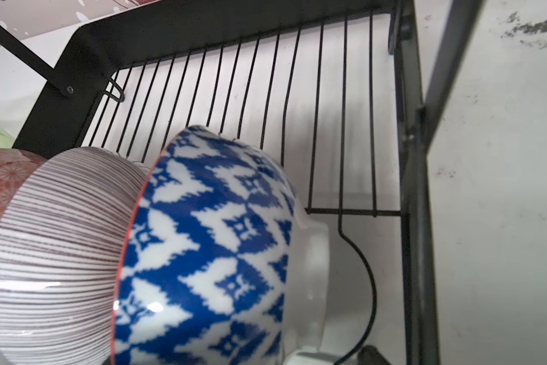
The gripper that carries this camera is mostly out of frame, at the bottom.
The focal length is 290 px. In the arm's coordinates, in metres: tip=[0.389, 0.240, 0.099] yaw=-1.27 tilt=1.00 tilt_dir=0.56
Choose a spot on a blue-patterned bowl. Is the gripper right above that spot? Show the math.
Blue-patterned bowl: at (204, 343)
Going straight down, the gripper lands at: (243, 359)
Gap right in the image ≈ -0.001 m
Gap up in the image ≈ 0.003 m
Image right, in the arm's axes = (cos(yaw), sin(yaw)) = (cos(-1.27), sin(-1.27)) = (0.296, -0.955)
Image up, in the arm's axes = (-sin(yaw), cos(yaw)) = (0.955, 0.296)
Move = gap right * image right + gap up * image up = -0.001 * (0.296, -0.955) + 0.003 * (0.955, 0.296) = (0.003, 0.002) m
Goal = tip + move = (0.389, 0.240) + (0.003, 0.002) = (0.392, 0.242) m
Length of the move = sqrt(0.003^2 + 0.002^2) = 0.004 m
Lined up (within 0.02 m)? 0.004 < 0.02, so yes
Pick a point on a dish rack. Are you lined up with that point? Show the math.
Dish rack: at (252, 54)
Going straight down, the gripper lands at: (243, 359)
Gap right in the image ≈ -0.014 m (measured parallel to the ground, though from here the point appears right of the landing spot)
Gap up in the image ≈ 0.219 m
Image right, in the arm's axes = (cos(yaw), sin(yaw)) = (cos(-1.27), sin(-1.27)) = (0.296, -0.955)
Image up, in the arm's axes = (-sin(yaw), cos(yaw)) = (0.955, 0.296)
Move = gap right * image right + gap up * image up = -0.014 * (0.296, -0.955) + 0.219 * (0.955, 0.296) = (0.205, 0.078) m
Goal = tip + move = (0.389, 0.240) + (0.205, 0.078) = (0.594, 0.318) m
Length of the move = sqrt(0.205^2 + 0.078^2) = 0.219 m
Lined up (within 0.02 m)? 0.219 >= 0.02, so no
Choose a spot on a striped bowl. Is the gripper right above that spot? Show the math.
Striped bowl: at (54, 254)
Going straight down, the gripper lands at: (243, 359)
Gap right in the image ≈ -0.068 m
Gap up in the image ≈ 0.035 m
Image right, in the arm's axes = (cos(yaw), sin(yaw)) = (cos(-1.27), sin(-1.27)) = (0.296, -0.955)
Image up, in the arm's axes = (-sin(yaw), cos(yaw)) = (0.955, 0.296)
Move = gap right * image right + gap up * image up = -0.068 * (0.296, -0.955) + 0.035 * (0.955, 0.296) = (0.013, 0.075) m
Goal = tip + move = (0.389, 0.240) + (0.013, 0.075) = (0.402, 0.315) m
Length of the move = sqrt(0.013^2 + 0.075^2) = 0.076 m
Lined up (within 0.02 m)? 0.076 >= 0.02, so no
